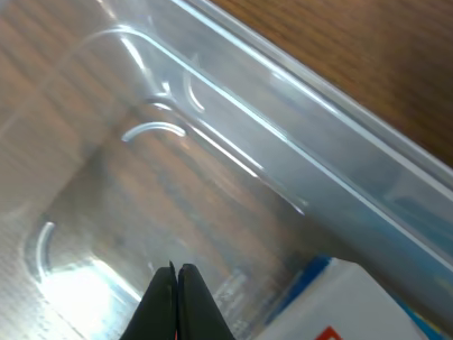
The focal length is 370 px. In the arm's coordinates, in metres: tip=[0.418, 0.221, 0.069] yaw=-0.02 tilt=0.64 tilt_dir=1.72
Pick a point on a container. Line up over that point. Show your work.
Container: pixel (103, 139)
Where the gripper would land: (197, 268)
Error right in the image ≈ -0.048 m
Error up in the image ≈ 0.063 m
Image right, in the arm's axes = (cos(yaw), sin(yaw)) = (cos(-0.02), sin(-0.02)) = (1.000, -0.020)
Image up, in the arm's axes = (-sin(yaw), cos(yaw)) = (0.020, 1.000)
Move = error right × image right + error up × image up = -0.048 × (1.000, -0.020) + 0.063 × (0.020, 1.000) = (-0.047, 0.064) m
Goal = tip + move = (0.418, 0.221) + (-0.047, 0.064) = (0.371, 0.285) m
Length of the move = √((-0.047)² + 0.064²) = 0.079 m
Lined up to begin with (within 0.02 m)? 0.079 ≥ 0.02, so no
